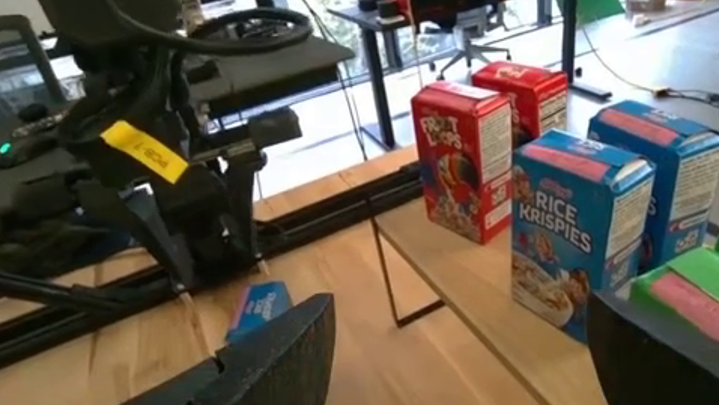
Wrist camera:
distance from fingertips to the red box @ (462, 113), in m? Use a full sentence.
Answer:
The Euclidean distance from the gripper fingertips to the red box @ (462, 113) is 0.280 m.
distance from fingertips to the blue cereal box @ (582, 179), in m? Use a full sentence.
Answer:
The Euclidean distance from the gripper fingertips to the blue cereal box @ (582, 179) is 0.180 m.
